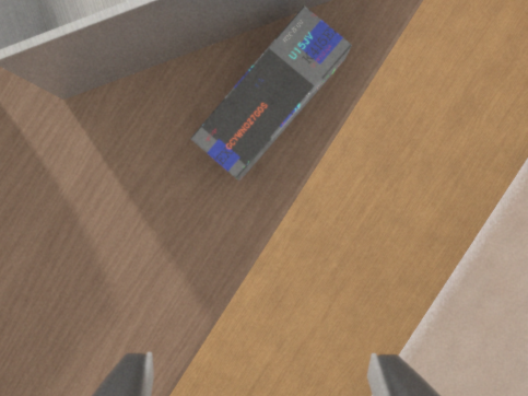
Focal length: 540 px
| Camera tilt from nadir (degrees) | 1 degree |
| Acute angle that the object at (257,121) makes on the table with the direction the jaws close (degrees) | 49 degrees |
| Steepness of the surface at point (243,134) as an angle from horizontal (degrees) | 0 degrees |
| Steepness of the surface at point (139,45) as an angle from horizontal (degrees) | 90 degrees |
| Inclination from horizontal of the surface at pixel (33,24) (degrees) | 90 degrees |
